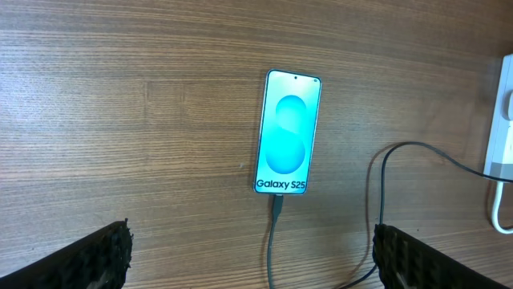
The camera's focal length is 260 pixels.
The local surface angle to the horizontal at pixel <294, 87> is 2°.
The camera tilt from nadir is 19°.
